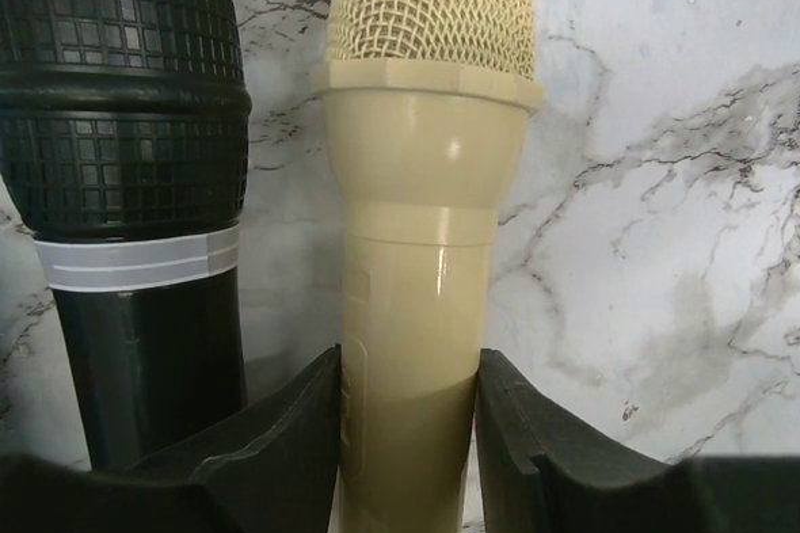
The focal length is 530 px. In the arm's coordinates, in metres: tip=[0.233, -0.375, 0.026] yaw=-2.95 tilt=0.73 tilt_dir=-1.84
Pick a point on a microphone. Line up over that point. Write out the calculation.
Microphone: at (125, 101)
Where the gripper would land: (414, 363)
Error right in the picture ~ -0.059 m
Error up in the picture ~ 0.064 m
Picture right, in the arm's axes = (cos(yaw), sin(yaw)) = (cos(-2.95), sin(-2.95)) = (-0.982, -0.190)
Picture up, in the arm's axes = (-sin(yaw), cos(yaw)) = (0.190, -0.982)
Move = error right * picture right + error up * picture up = -0.059 * (-0.982, -0.190) + 0.064 * (0.190, -0.982) = (0.070, -0.052) m
Goal = tip + move = (0.233, -0.375) + (0.070, -0.052) = (0.303, -0.427) m
Length of the move = sqrt(0.070**2 + (-0.052)**2) = 0.087 m
Lined up to begin with (within 0.02 m)? 0.087 >= 0.02, so no
